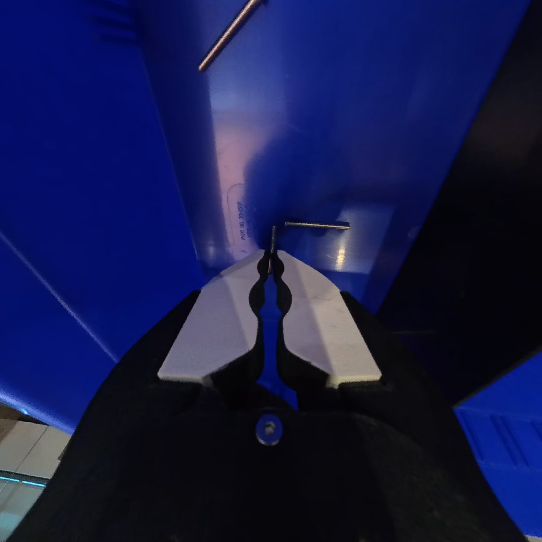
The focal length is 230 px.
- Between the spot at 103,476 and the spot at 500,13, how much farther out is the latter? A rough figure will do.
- My estimate is 0.03 m.
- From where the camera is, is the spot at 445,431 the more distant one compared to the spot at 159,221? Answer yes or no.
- No
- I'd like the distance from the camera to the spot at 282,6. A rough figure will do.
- The camera is 0.08 m from the spot at 282,6.
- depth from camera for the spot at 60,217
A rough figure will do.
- Somewhere near 0.07 m.
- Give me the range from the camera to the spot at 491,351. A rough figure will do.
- Maybe 0.07 m.
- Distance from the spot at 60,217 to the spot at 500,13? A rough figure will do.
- Estimated: 0.15 m.
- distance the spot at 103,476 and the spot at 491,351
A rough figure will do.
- Close to 0.11 m.
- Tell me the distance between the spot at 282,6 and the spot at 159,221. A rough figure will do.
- About 0.10 m apart.
